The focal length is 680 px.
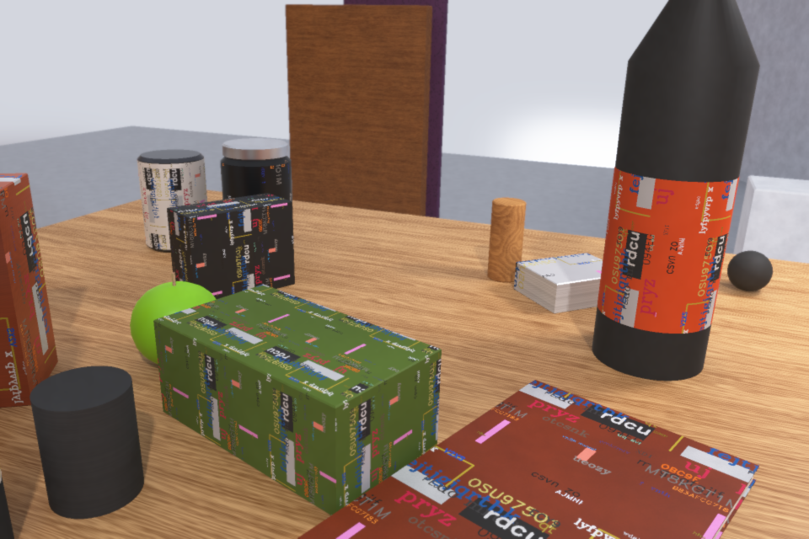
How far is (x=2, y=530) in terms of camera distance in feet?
1.052

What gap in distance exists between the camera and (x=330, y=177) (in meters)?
3.319

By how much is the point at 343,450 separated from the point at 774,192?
1.535m

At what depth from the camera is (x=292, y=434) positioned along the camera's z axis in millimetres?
369

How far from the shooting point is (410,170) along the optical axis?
3.151 metres

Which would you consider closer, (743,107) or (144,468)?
(144,468)

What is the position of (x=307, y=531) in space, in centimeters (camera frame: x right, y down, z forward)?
(-4.9, 13.1, 33.7)

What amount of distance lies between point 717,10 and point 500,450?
322mm

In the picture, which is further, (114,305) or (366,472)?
(114,305)

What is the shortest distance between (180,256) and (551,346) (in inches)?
13.73

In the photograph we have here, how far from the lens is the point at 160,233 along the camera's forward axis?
30.63 inches

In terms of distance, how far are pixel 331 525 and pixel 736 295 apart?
0.533 meters

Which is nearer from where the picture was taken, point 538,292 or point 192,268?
point 192,268

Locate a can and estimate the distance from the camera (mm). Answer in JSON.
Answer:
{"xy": [168, 189], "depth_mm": 761}

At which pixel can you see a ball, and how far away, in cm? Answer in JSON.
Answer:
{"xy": [750, 270], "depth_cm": 68.8}

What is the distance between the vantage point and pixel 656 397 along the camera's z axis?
0.495m

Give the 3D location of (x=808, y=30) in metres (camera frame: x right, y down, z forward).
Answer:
(2.339, -1.383, 3.907)

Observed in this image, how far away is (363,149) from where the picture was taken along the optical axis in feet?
10.526

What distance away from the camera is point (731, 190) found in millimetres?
482
